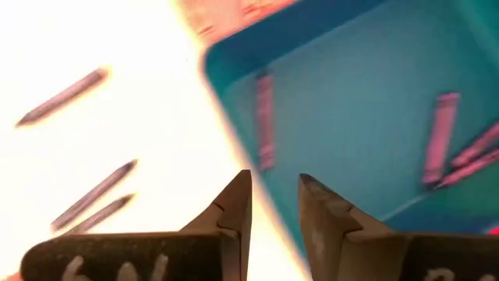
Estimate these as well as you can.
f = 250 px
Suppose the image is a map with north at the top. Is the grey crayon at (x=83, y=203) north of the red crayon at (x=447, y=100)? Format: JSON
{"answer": "no"}

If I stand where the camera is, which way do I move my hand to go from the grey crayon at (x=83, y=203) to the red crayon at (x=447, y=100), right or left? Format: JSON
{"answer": "right"}

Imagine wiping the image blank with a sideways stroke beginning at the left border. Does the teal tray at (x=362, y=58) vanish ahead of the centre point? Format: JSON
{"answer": "no"}

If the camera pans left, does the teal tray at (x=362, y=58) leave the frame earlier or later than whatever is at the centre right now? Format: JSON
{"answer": "earlier"}

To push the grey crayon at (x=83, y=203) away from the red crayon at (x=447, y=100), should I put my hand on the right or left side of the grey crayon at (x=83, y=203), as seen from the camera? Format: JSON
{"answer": "right"}

